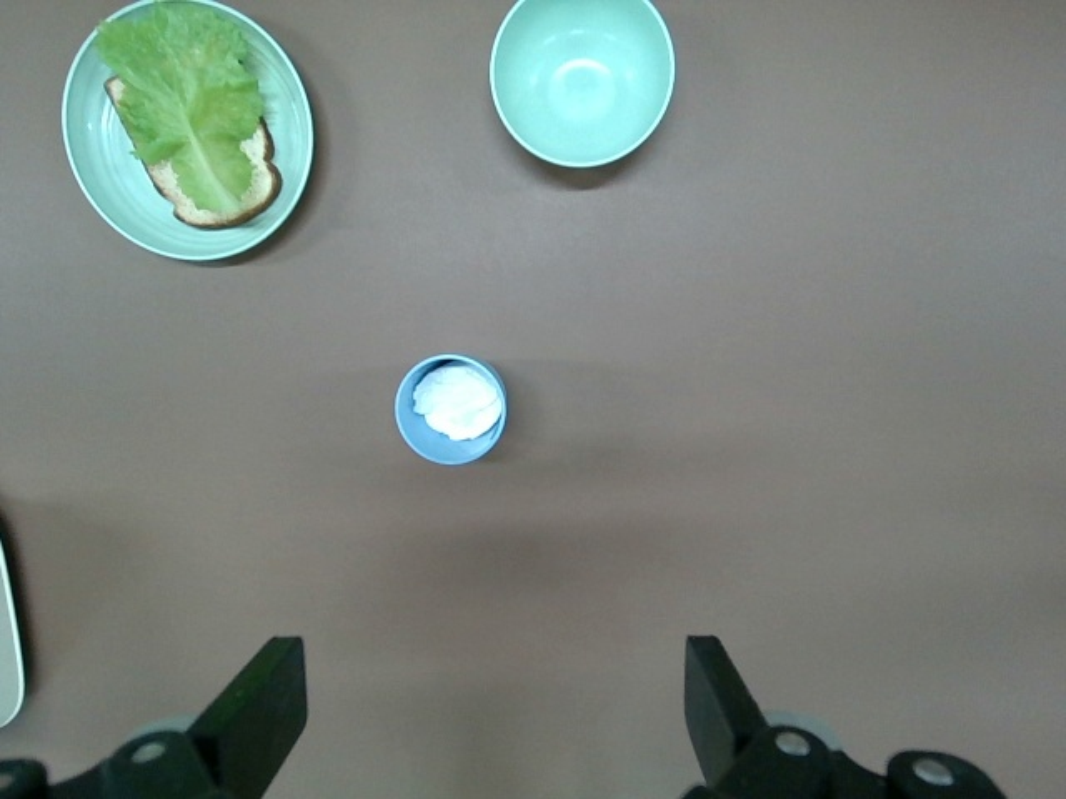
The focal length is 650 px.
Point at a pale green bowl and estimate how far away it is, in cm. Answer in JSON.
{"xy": [578, 67], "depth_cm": 50.7}
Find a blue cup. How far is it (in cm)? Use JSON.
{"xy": [423, 440], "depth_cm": 53.0}
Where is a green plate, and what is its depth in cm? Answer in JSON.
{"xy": [112, 178], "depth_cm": 52.4}
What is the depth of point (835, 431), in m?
0.558
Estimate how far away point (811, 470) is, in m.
0.563
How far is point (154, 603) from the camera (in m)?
0.595
